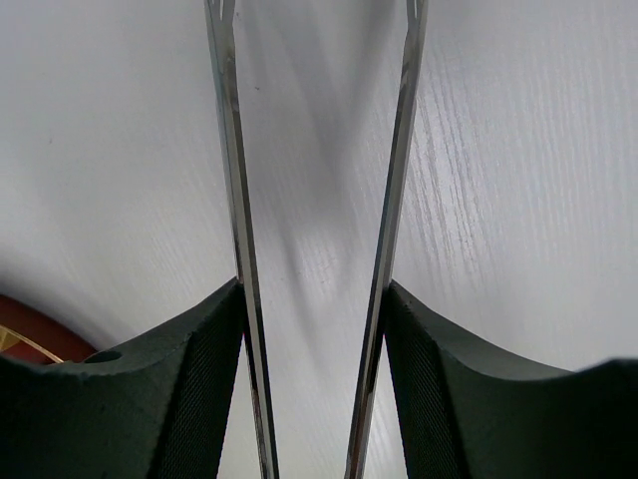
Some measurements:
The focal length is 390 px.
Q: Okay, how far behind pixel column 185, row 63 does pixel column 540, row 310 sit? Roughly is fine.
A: 0.04 m.
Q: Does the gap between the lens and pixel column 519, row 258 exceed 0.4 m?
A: Nope.
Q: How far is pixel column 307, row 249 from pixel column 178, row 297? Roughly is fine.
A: 0.08 m.
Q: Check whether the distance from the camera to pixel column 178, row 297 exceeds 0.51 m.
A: Nope.
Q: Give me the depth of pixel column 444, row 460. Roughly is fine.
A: 0.08 m.
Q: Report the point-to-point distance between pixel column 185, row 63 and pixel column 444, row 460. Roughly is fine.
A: 0.17 m.
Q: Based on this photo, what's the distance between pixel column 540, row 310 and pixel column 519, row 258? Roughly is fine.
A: 0.03 m.
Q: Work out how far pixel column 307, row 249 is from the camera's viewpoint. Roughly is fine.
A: 0.20 m.
